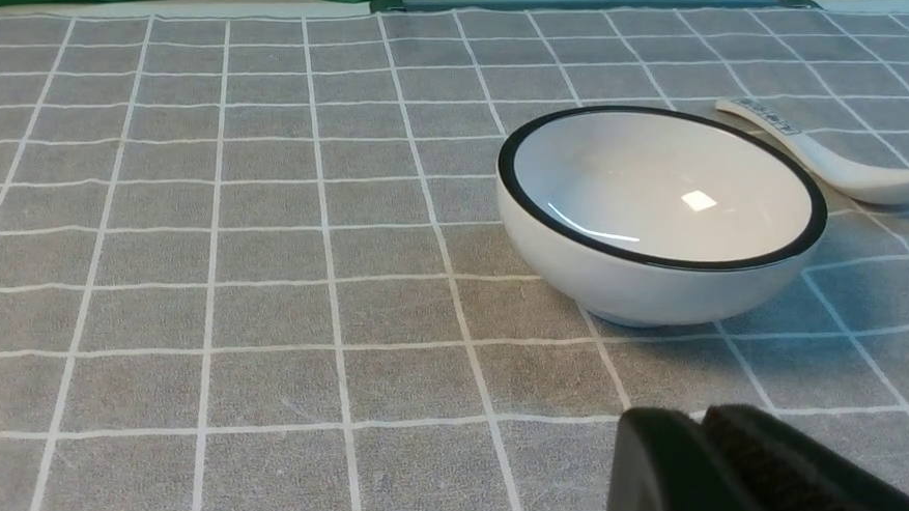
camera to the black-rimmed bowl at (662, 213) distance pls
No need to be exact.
37 cm
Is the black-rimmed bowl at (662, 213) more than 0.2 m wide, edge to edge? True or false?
false
